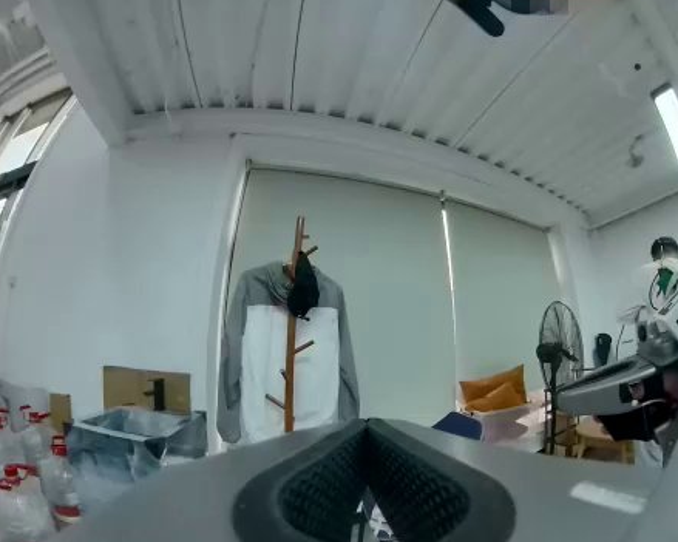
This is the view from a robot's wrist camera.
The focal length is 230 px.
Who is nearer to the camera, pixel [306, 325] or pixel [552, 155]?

pixel [306, 325]

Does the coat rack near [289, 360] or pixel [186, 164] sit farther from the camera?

pixel [186, 164]

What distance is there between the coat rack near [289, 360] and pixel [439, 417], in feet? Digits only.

4.5

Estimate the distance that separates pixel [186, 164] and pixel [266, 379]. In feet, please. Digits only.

5.4

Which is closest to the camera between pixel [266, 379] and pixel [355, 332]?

pixel [266, 379]

